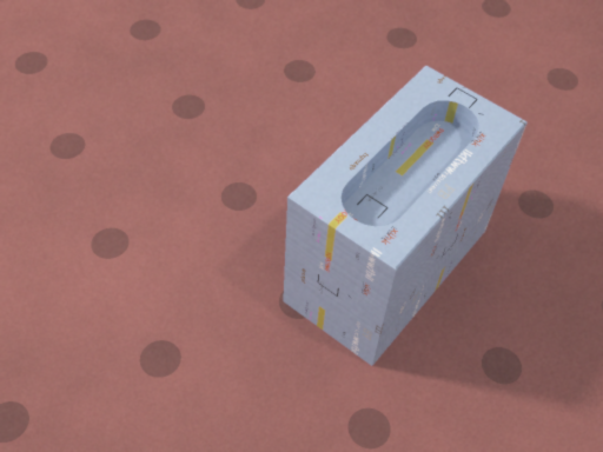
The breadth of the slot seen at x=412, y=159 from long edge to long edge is 2.1 centimeters.
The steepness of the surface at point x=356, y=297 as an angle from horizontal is 90 degrees.
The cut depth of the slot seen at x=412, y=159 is 1.0 centimeters.
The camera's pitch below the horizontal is 55 degrees.
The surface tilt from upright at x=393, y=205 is 90 degrees.
